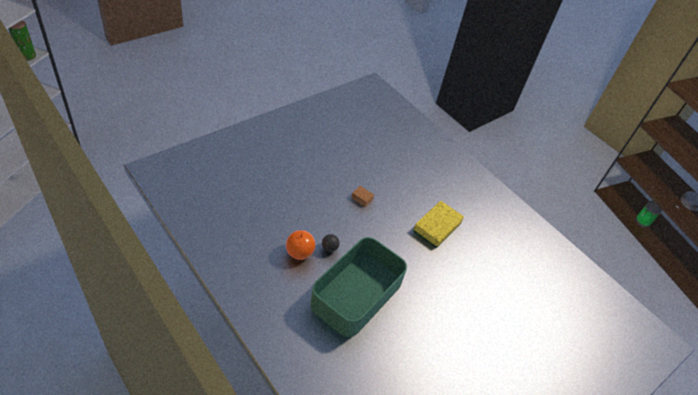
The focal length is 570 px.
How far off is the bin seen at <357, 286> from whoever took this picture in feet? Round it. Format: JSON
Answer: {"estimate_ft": 4}
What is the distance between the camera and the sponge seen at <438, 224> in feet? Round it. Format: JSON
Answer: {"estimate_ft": 4}
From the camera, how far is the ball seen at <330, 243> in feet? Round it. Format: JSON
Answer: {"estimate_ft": 4}
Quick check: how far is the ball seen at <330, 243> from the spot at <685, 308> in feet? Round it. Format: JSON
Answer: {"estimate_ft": 6}
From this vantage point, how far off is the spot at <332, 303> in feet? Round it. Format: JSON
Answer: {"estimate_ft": 4}
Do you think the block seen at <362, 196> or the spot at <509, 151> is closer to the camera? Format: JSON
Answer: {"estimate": "block seen at <362, 196>"}
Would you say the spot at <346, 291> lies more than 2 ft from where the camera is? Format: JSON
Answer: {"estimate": true}
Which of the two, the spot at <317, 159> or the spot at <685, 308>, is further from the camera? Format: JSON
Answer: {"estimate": "spot at <685, 308>"}
